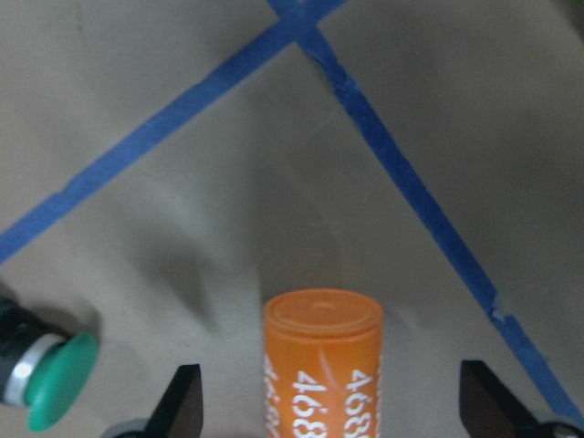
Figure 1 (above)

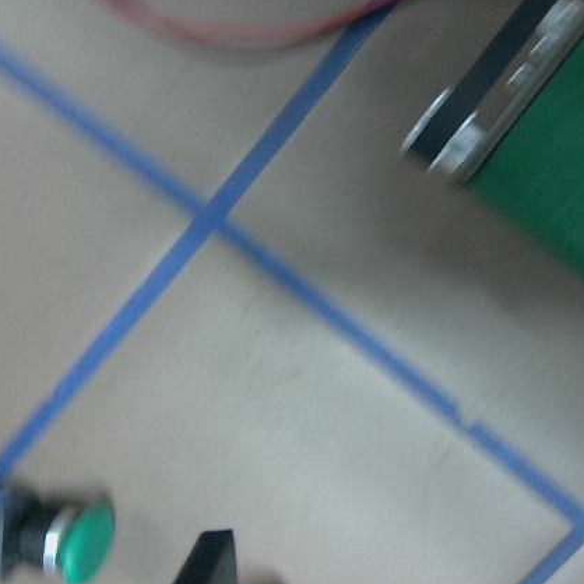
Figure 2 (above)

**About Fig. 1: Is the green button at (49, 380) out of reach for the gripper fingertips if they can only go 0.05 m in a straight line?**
Yes

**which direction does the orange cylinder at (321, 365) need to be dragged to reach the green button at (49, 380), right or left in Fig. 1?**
Left

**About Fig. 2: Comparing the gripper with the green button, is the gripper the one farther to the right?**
Yes

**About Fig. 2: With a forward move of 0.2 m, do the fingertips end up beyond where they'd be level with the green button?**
Yes

